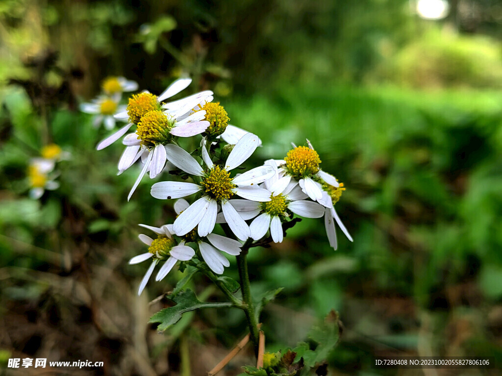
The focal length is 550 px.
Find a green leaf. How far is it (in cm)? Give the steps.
Pixel: (181, 309)
Endpoints: (149, 320), (231, 303)
Span in the image = √((231 - 149)² + (320 - 303)²) = 84 px
Actual span ≈ 2.1 cm
Distance = focal length · actual span / span in the image = 550 · 2.1 / 84 = 13.8 cm
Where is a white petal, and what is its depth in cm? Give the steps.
Pixel: (173, 189)
Endpoints: (150, 191), (201, 188)
Span in the image = √((201 - 150)² + (191 - 188)²) = 51 px
Actual span ≈ 1.2 cm
Distance = focal length · actual span / span in the image = 550 · 1.2 / 51 = 12.9 cm
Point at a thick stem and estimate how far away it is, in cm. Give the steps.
Pixel: (248, 297)
Endpoints: (244, 245), (257, 356)
Span in the image = √((257 - 244)² + (356 - 245)²) = 112 px
Actual span ≈ 2.9 cm
Distance = focal length · actual span / span in the image = 550 · 2.9 / 112 = 14.2 cm
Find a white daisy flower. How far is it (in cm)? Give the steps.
Pixel: (214, 188)
Endpoints: (156, 197), (270, 167)
Span in the image = √((270 - 156)² + (197 - 167)²) = 118 px
Actual span ≈ 2.9 cm
Distance = focal length · actual span / span in the image = 550 · 2.9 / 118 = 13.5 cm
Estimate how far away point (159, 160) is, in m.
0.133
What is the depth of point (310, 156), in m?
0.144
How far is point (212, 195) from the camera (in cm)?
13.6
